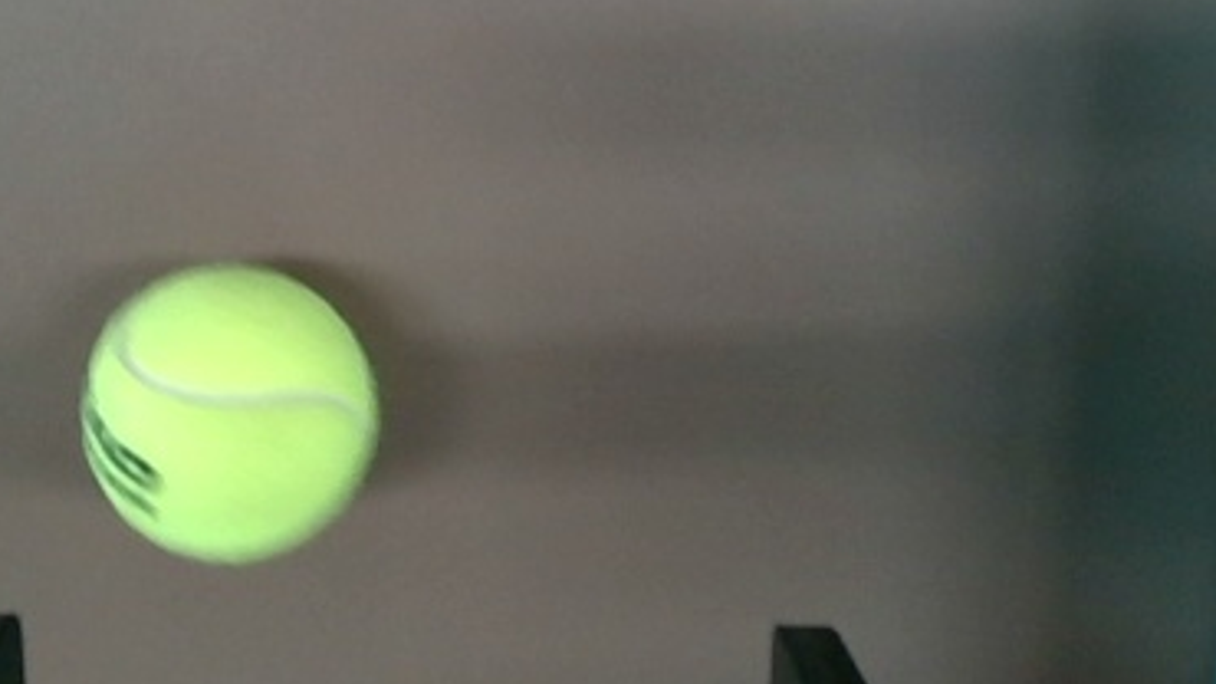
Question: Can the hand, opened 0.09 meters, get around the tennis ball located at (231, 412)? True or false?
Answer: True

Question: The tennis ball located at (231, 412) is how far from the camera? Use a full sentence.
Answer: The camera is separated from the tennis ball located at (231, 412) by 11.3 inches.

